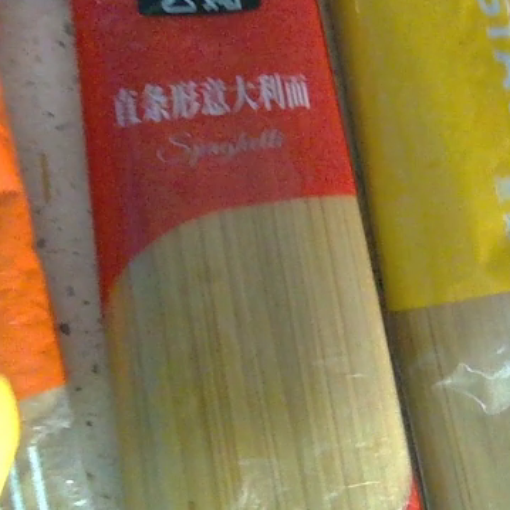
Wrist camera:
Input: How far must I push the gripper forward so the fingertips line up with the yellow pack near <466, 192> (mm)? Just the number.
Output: 98
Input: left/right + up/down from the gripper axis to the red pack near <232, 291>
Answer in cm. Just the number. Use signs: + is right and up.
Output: [-1.7, -2.3]
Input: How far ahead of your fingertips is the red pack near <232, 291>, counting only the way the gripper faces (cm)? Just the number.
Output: 6.5
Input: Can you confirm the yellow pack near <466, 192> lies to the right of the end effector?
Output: Yes.
